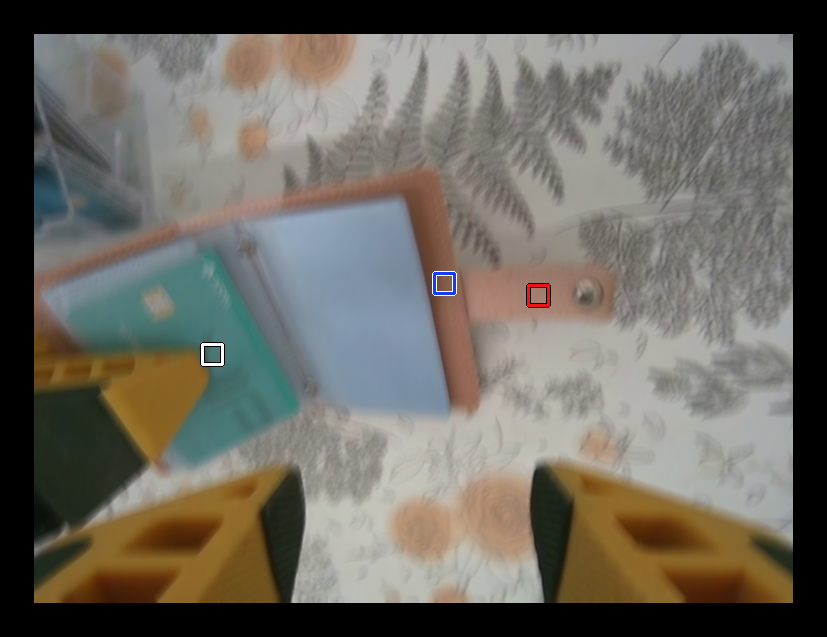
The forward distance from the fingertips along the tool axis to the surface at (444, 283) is 0.093 m.
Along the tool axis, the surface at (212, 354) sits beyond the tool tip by 0.093 m.
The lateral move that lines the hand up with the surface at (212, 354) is 0.082 m left.
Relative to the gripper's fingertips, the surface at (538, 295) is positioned 0.045 m right, 0.002 m up and 0.091 m forward.
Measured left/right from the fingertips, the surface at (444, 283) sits 0.010 m right.
